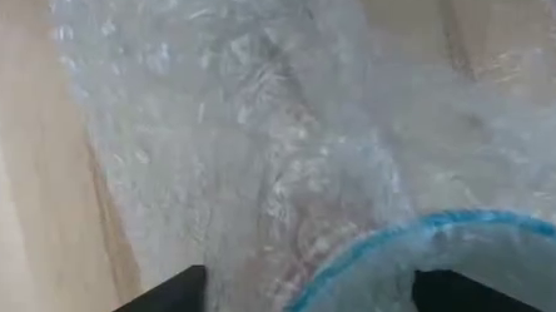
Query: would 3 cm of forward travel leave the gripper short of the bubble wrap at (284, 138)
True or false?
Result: True.
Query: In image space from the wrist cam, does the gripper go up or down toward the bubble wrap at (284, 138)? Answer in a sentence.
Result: Per the wrist feed, pointing the jaws at the bubble wrap at (284, 138) needs a move up.
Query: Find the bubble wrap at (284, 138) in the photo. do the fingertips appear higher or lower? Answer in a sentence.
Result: The fingertips are lower in the photo.
